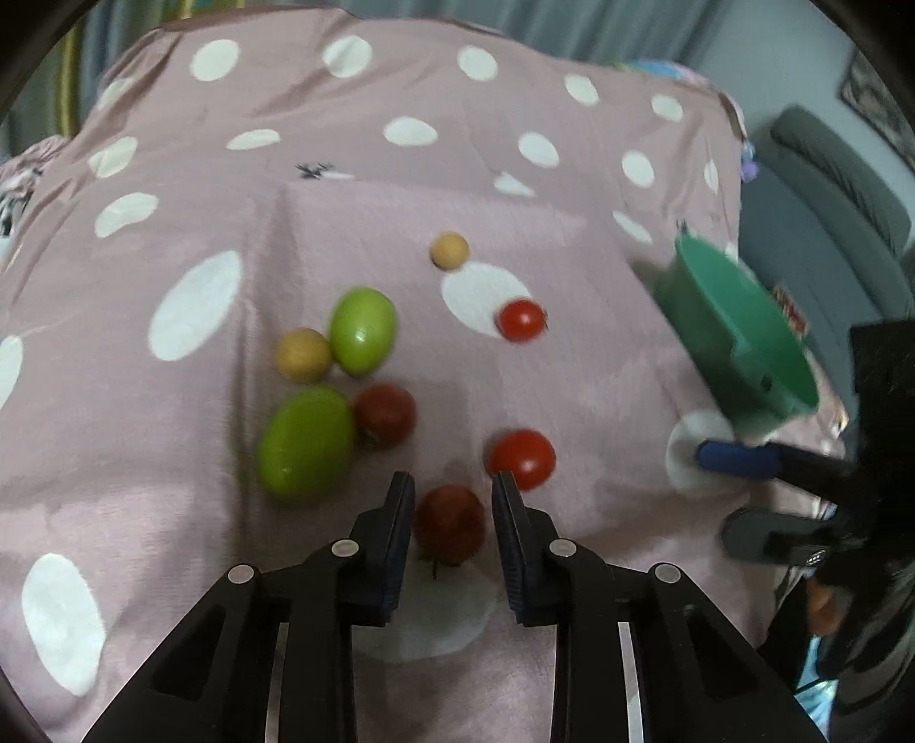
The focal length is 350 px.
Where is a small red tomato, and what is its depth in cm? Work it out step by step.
Pixel: (518, 321)
Opposite edges: (505, 303), (536, 337)
Span in the image = √((536 - 505)² + (337 - 303)²) = 46 px
True span ≈ 2.8 cm
Depth = focal length × true span / span in the image = 350 × 2.8 / 46 = 21.3 cm
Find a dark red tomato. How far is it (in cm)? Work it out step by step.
Pixel: (384, 415)
Opposite edges: (378, 384), (393, 447)
Span in the image = √((393 - 378)² + (447 - 384)²) = 65 px
True span ≈ 2.8 cm
Depth = focal length × true span / span in the image = 350 × 2.8 / 65 = 15.1 cm
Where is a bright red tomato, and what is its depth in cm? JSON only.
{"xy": [521, 459], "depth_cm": 14.8}
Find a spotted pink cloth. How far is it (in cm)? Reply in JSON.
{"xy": [170, 456], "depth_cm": 10.6}
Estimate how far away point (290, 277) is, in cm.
18.0
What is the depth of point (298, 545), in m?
0.119
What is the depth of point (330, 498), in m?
0.136
